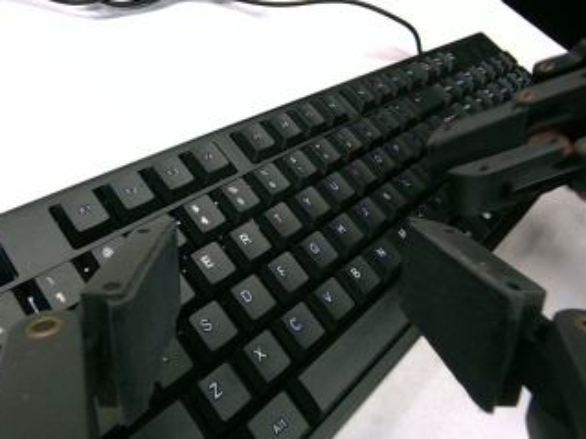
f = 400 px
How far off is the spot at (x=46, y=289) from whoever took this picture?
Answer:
0.117 meters.
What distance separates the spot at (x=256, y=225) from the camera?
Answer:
0.166 meters.
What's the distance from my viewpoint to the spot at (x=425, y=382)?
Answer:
0.179 meters.
